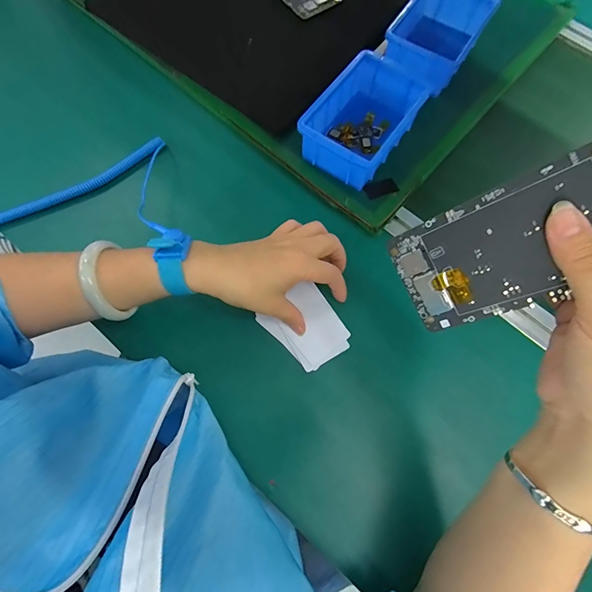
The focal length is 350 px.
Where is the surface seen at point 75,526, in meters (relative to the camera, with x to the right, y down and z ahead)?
(-0.120, 0.126, 0.192)

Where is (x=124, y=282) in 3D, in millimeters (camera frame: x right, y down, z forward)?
(-146, -12, 301)

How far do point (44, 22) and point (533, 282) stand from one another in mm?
951

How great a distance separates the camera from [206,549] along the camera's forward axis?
0.215m

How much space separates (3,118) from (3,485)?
1135mm

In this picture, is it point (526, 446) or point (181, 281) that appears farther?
point (181, 281)

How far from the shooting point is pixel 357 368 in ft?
1.579

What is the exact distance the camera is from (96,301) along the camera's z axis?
11.88 inches

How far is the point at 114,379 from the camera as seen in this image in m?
0.287

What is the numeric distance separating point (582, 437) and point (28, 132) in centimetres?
134.5

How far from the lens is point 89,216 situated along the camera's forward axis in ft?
1.490

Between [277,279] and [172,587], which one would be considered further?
[277,279]

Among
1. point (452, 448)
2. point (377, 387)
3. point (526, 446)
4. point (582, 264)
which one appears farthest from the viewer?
point (377, 387)

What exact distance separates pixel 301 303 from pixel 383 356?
154 mm

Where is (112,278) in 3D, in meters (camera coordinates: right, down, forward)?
(-0.154, -0.014, 0.295)

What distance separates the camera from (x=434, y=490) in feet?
1.238

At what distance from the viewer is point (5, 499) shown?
18.8cm

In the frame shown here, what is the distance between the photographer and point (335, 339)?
14.83 inches

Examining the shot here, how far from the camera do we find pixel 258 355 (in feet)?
1.574

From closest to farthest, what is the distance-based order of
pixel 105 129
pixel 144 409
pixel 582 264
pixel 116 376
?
pixel 582 264
pixel 144 409
pixel 116 376
pixel 105 129

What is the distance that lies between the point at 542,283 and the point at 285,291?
7.84 inches

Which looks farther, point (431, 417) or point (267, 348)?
point (267, 348)

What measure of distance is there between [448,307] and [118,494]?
0.236 metres
